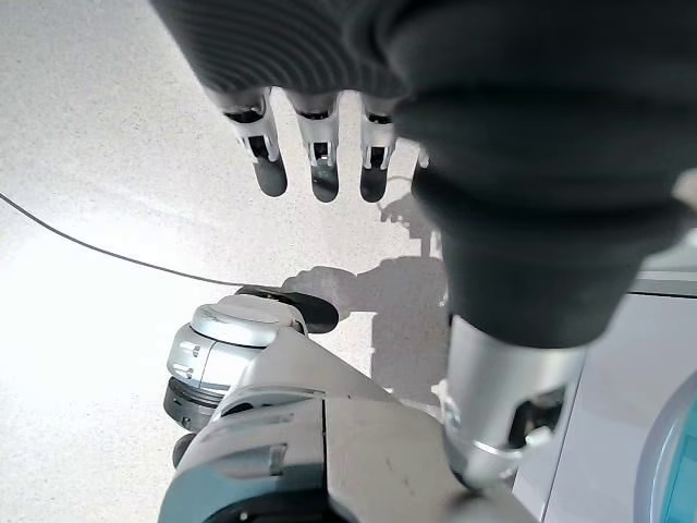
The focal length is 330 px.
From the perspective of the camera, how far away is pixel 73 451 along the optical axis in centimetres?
53.9

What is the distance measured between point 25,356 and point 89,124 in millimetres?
382

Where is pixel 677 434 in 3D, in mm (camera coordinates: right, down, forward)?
(432, 188, 433)

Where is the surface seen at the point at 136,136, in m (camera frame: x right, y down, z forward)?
(-0.346, -0.255, 0.571)

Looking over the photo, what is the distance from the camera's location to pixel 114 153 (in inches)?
22.17

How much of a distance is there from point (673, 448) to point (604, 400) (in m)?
0.106

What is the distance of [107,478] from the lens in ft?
1.807

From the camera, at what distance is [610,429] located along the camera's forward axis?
0.511 m

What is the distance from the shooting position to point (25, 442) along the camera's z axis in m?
0.522

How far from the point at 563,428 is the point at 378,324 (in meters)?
0.364

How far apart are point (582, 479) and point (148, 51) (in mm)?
990

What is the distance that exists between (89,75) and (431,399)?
33.78 inches

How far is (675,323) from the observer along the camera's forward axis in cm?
48.0

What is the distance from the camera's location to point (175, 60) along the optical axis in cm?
58.7

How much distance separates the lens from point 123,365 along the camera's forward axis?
0.560 metres

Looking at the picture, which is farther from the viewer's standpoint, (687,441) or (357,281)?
(357,281)

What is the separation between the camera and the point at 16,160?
53.2 cm

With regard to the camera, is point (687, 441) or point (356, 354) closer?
point (687, 441)

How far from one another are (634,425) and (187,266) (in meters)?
0.734

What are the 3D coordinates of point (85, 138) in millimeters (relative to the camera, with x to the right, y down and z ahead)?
(-419, -243, 554)
